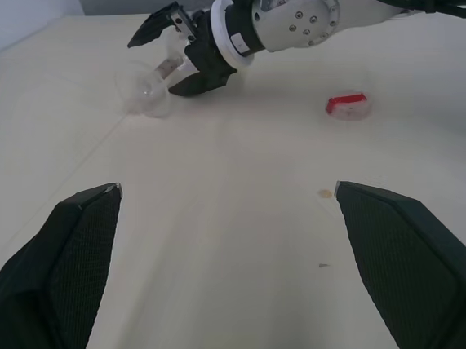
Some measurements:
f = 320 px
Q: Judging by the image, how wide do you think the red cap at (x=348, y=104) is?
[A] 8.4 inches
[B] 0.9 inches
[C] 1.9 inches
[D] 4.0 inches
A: [B] 0.9 inches
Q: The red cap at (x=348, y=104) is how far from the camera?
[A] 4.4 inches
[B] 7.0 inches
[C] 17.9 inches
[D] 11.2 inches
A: [D] 11.2 inches
